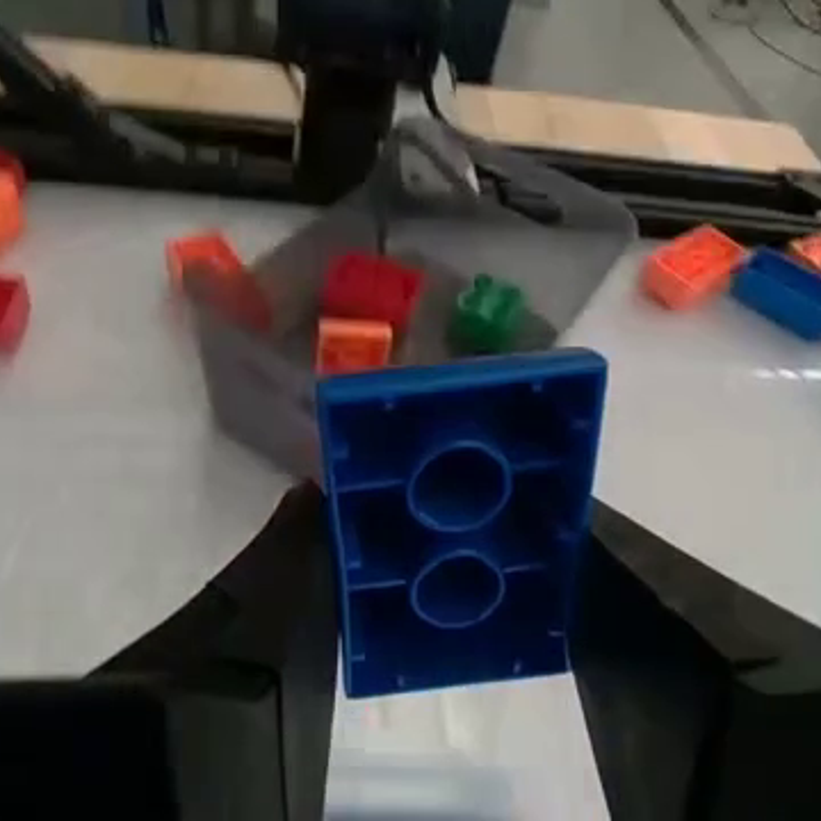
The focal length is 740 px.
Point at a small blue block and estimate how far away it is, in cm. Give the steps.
Pixel: (778, 286)
Endpoints: (776, 320), (807, 267)
Apparent size = sqrt((807 - 776)^2 + (320 - 267)^2) = 61 px
Real size ≈ 3.6 cm
Distance from the camera = focal length * real size / apparent size = 740 * 3.6 / 61 = 43.7 cm
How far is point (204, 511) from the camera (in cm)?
31.8
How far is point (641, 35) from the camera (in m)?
2.73
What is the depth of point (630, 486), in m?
0.36
